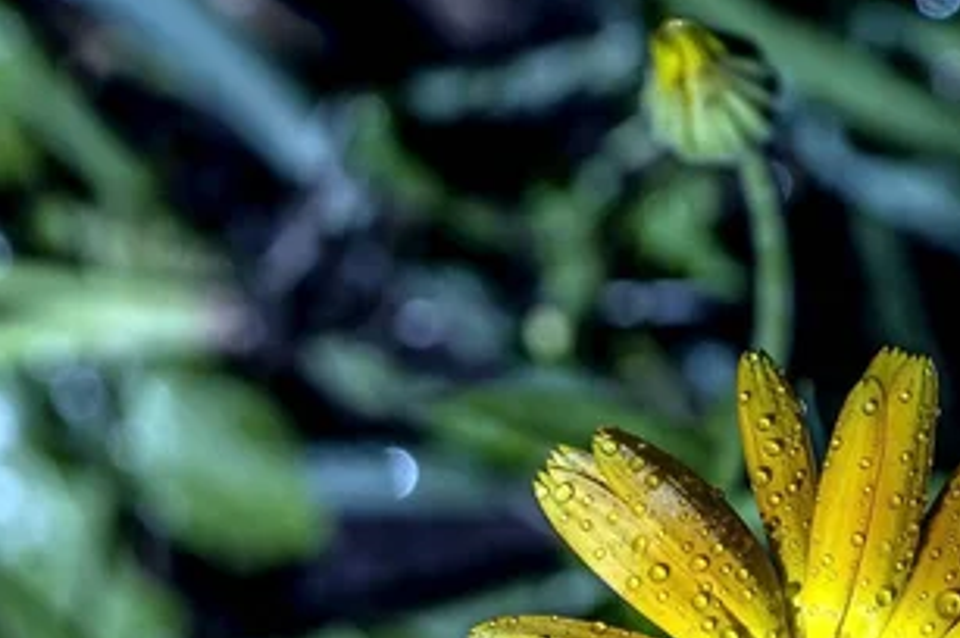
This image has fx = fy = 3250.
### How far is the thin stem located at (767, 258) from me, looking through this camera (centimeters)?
Maybe 21.9 centimeters.

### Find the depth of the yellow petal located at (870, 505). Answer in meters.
I'd say 0.205 meters.

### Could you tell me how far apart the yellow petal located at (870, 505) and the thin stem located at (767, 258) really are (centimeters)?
That's roughly 2.4 centimeters.

